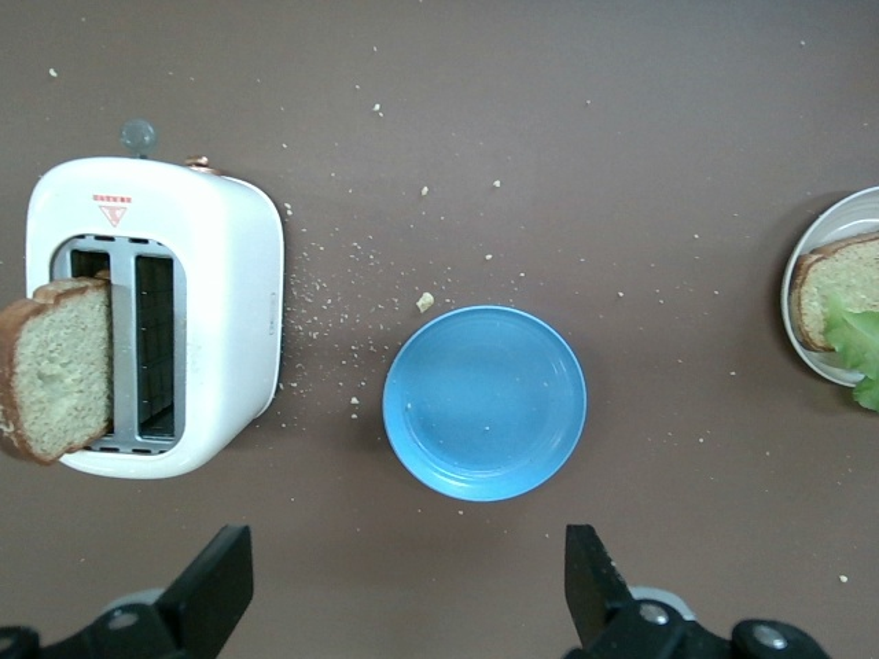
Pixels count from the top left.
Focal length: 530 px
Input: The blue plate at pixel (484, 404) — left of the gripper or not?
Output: no
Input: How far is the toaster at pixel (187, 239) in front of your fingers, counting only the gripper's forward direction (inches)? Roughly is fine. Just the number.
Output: 8
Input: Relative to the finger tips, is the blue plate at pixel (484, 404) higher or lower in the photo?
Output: higher
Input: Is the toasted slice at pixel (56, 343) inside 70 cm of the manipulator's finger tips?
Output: yes
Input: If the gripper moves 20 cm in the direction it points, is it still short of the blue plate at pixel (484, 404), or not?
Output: yes
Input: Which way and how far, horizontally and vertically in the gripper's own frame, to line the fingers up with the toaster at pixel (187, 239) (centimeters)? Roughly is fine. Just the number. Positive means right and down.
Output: [-16, -11]
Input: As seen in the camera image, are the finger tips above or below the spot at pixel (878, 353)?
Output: below
